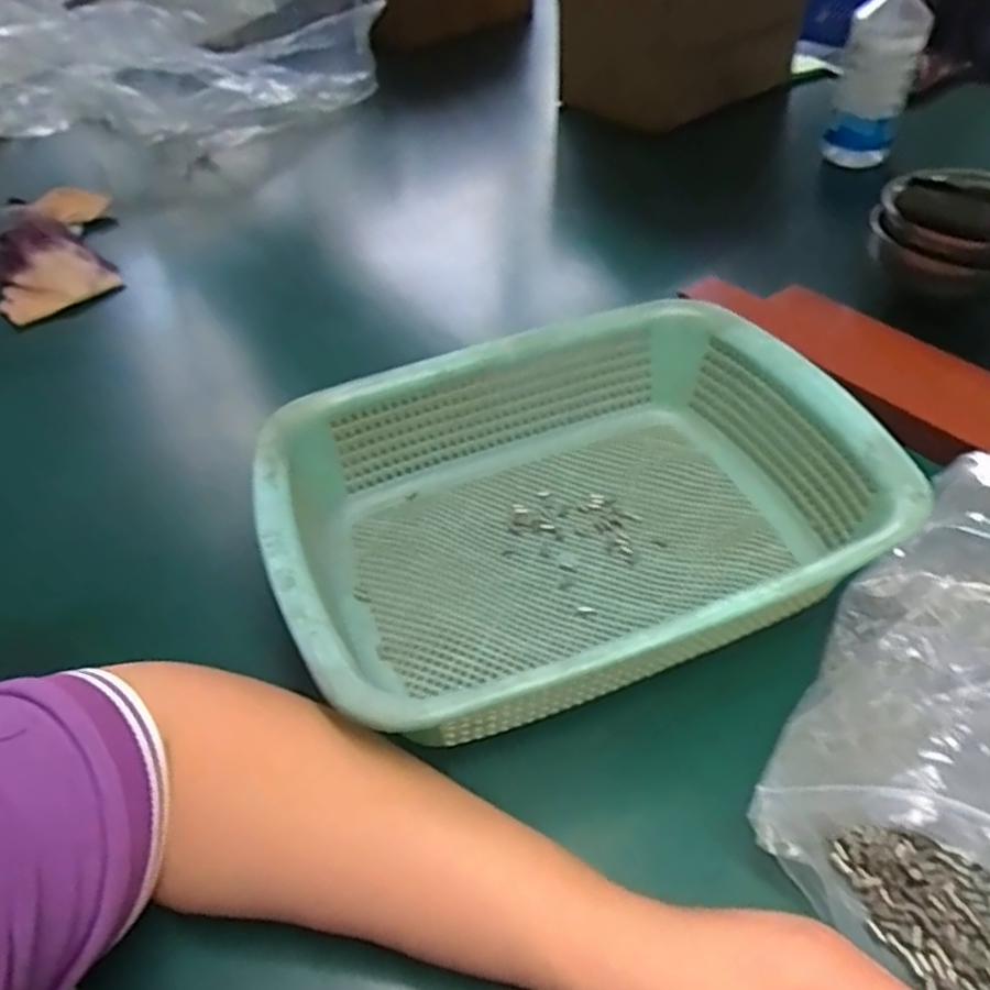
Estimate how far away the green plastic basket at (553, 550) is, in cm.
41.0
